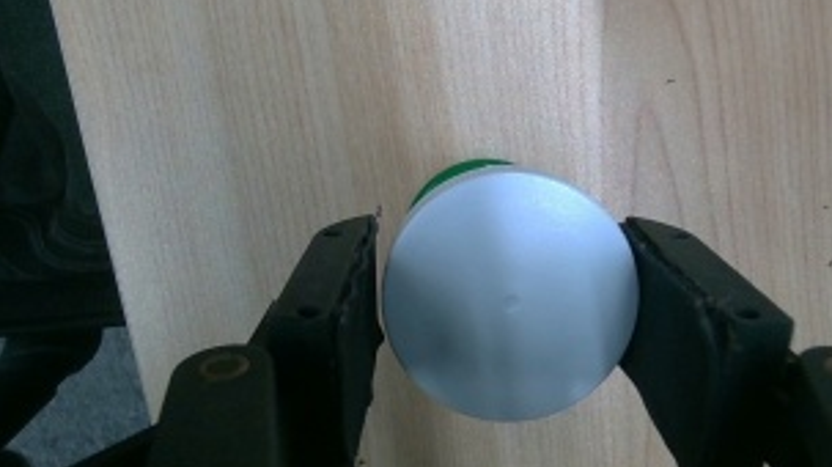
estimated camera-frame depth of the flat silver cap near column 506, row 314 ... 8.8 centimetres
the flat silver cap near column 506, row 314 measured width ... 3.9 centimetres
